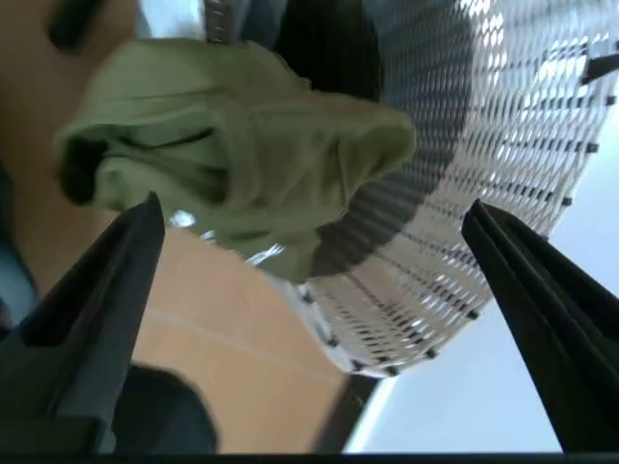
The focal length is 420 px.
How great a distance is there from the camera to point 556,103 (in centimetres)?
39.5

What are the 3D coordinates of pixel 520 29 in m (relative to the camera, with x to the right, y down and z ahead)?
(0.198, -0.192, 0.406)

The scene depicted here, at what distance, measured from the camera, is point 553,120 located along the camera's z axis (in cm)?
39.8

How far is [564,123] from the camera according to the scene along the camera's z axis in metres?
0.39

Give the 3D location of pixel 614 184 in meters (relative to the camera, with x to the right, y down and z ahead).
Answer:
(0.453, -0.070, 0.647)

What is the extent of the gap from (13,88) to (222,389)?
1.776 feet

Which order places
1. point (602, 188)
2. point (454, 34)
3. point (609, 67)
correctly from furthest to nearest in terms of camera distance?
1. point (602, 188)
2. point (454, 34)
3. point (609, 67)

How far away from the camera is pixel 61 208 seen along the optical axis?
1.831 feet

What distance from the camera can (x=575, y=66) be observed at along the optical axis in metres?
0.38

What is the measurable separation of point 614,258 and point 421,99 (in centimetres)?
36.9

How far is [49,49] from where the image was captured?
0.51 meters

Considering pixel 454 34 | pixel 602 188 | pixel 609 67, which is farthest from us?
pixel 602 188

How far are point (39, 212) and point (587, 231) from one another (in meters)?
0.79

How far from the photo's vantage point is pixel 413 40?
0.50 meters

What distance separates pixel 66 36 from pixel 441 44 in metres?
0.46

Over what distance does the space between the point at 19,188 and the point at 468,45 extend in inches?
22.56

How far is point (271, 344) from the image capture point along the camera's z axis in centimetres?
76.0

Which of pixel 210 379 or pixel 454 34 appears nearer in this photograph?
pixel 454 34

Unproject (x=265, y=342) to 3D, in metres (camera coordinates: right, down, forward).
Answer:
(-0.082, 0.199, 0.751)

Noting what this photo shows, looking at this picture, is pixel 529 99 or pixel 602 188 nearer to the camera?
pixel 529 99

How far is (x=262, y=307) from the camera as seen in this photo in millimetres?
737

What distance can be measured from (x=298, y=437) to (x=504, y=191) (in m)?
0.62
